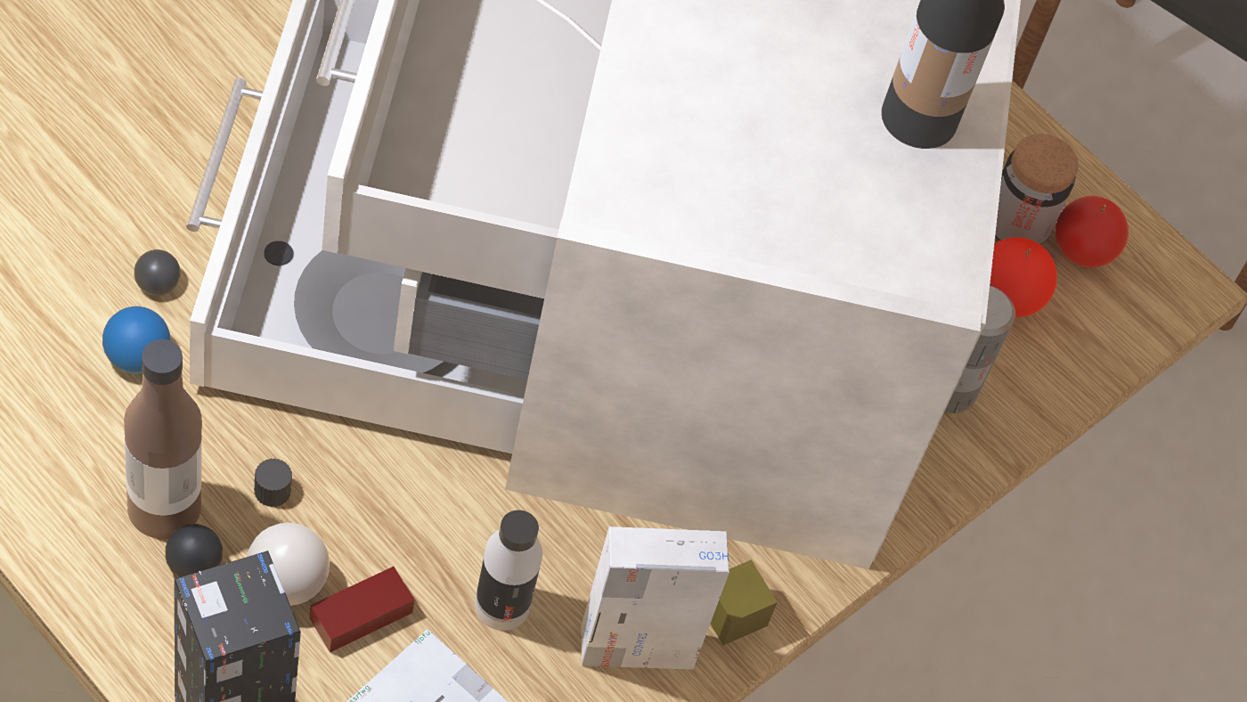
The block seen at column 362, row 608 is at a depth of 6.8 feet.
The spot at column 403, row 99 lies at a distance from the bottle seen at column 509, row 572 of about 1.3 feet.
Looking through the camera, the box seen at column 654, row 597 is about 6.6 feet away.
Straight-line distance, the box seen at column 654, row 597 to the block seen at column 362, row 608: 0.8 feet.
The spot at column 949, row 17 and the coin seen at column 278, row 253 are 2.3 feet apart.
